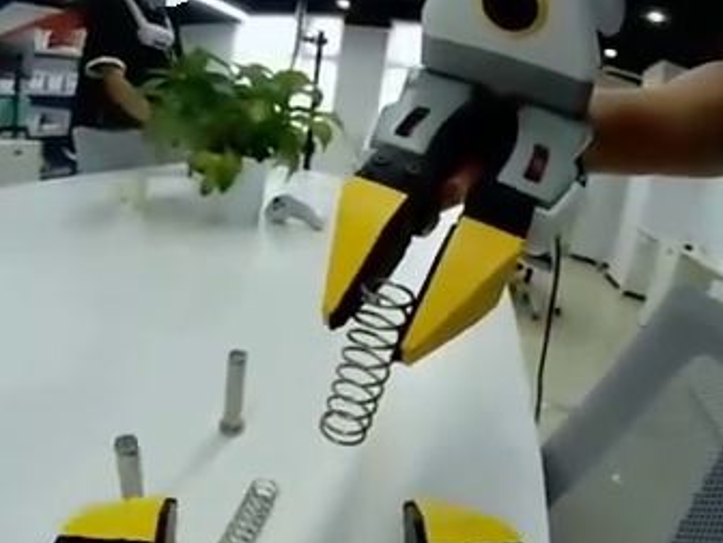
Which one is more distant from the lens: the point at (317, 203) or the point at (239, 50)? the point at (239, 50)
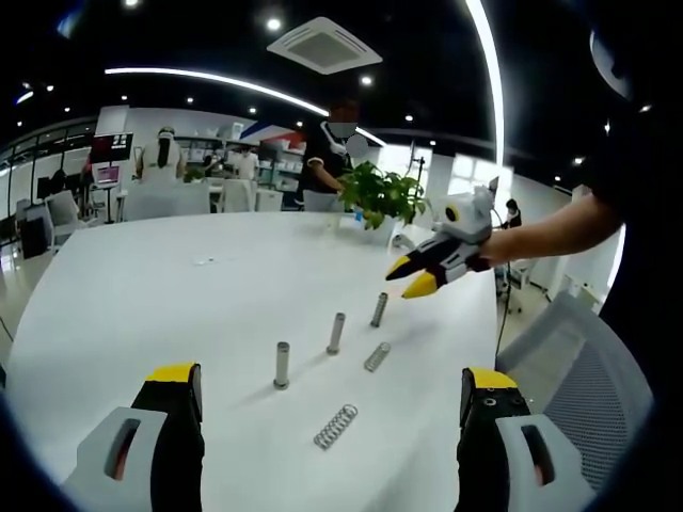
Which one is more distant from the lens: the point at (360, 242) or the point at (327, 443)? the point at (360, 242)
